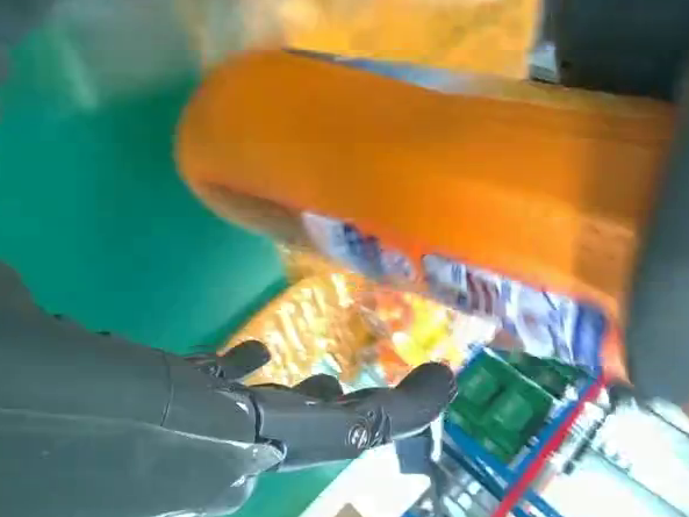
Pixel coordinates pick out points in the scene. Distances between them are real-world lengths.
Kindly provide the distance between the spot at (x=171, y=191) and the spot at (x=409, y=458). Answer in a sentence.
The spot at (x=409, y=458) lies at a distance from the spot at (x=171, y=191) of about 695 mm.
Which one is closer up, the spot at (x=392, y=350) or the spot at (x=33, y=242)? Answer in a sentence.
Comparing the spot at (x=392, y=350) and the spot at (x=33, y=242), the smaller distance from the camera belongs to the spot at (x=33, y=242).
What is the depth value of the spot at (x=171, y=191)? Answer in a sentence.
The camera is separated from the spot at (x=171, y=191) by 291 mm.
